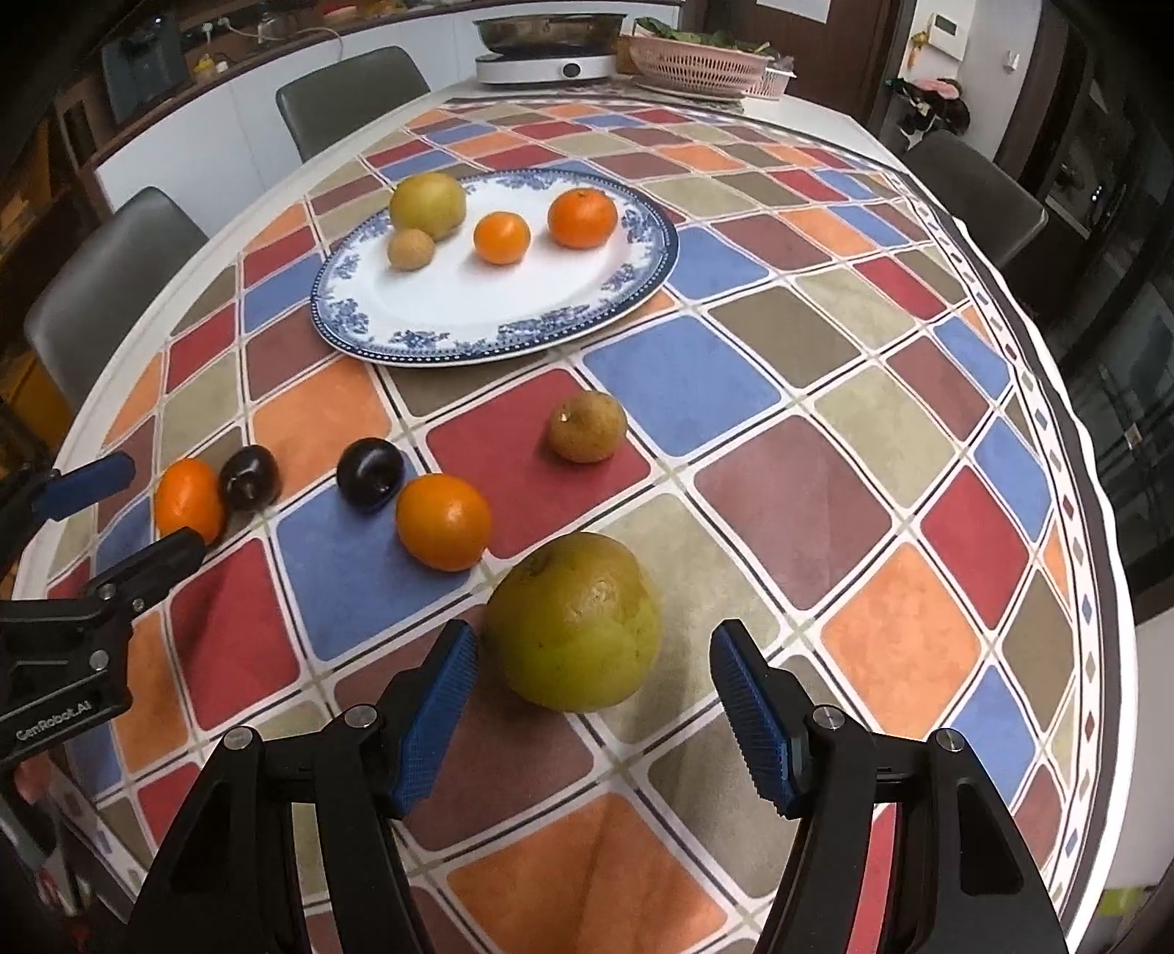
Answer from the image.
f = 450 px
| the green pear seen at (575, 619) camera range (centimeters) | 10 |
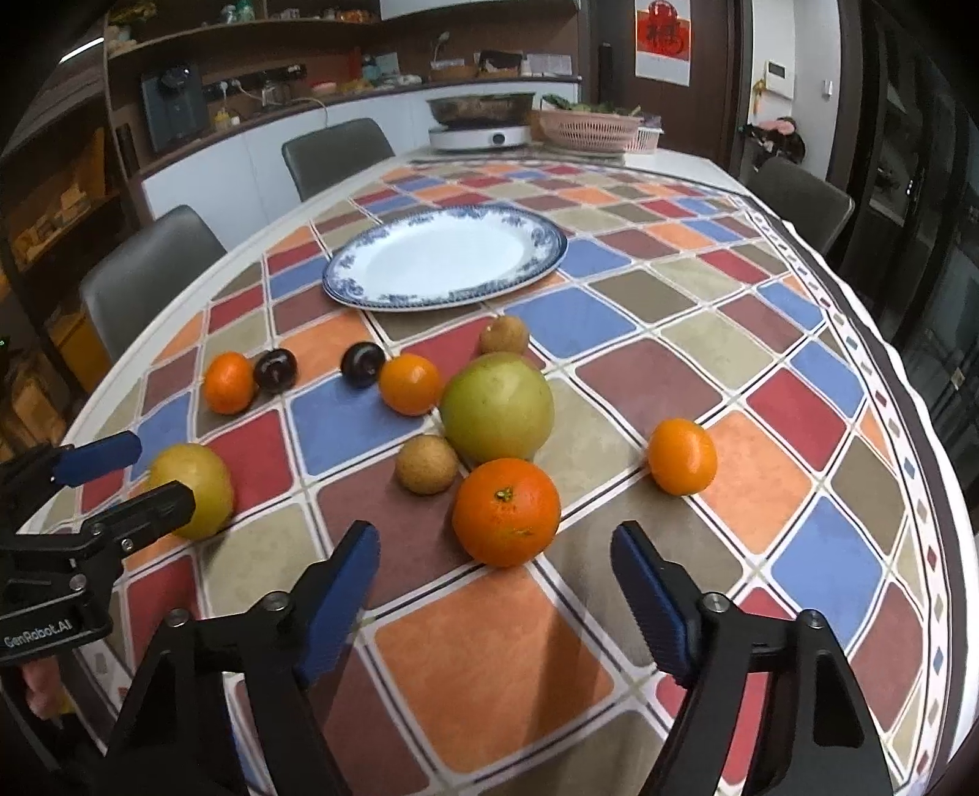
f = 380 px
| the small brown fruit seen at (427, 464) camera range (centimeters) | 15 |
